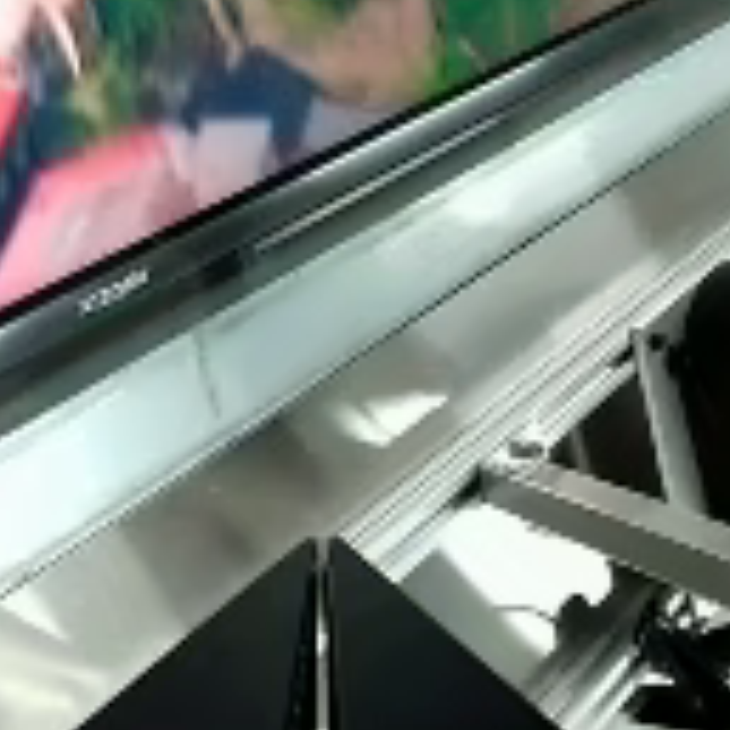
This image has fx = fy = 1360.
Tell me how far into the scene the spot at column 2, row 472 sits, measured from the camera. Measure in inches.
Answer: 14.8
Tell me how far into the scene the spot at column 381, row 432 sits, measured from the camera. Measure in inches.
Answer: 19.6
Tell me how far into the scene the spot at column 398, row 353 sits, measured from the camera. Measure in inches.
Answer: 19.9
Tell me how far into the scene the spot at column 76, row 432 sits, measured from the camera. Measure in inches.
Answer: 15.5
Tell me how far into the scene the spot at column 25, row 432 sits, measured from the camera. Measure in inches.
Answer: 15.1
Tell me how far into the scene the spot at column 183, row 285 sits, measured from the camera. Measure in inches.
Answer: 17.5
